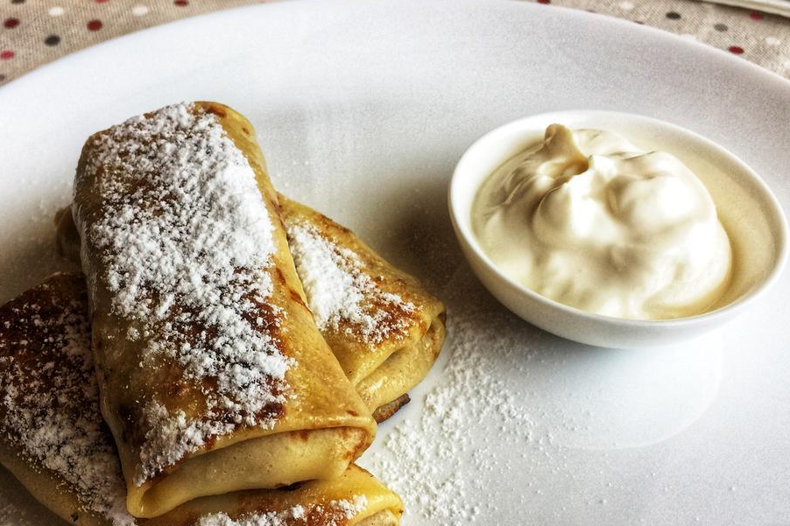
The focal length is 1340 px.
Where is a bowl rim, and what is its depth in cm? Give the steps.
Pixel: (587, 316)
Opposite edges: (448, 190), (786, 255)
Span in the image = √((786 - 448)² + (255 - 190)²) = 344 px
Physical span ≈ 8.4 cm
Depth = focal length × physical span / span in the image = 1340 × 8.4 / 344 = 32.7 cm
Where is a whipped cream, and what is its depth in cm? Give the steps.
Pixel: (605, 227)
Opposite edges: (481, 186), (731, 269)
Span in the image = √((731 - 481)² + (269 - 186)²) = 263 px
Physical span ≈ 6.2 cm
Depth = focal length × physical span / span in the image = 1340 × 6.2 / 263 = 31.6 cm
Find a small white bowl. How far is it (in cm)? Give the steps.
Pixel: (691, 149)
Opposite edges: (448, 206), (786, 243)
Span in the image = √((786 - 448)² + (243 - 206)²) = 340 px
Physical span ≈ 8.4 cm
Depth = focal length × physical span / span in the image = 1340 × 8.4 / 340 = 33.1 cm
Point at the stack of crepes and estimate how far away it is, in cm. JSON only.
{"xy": [202, 375], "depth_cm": 27.8}
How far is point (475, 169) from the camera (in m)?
0.35
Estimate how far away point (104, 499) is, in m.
0.29
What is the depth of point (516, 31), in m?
0.40
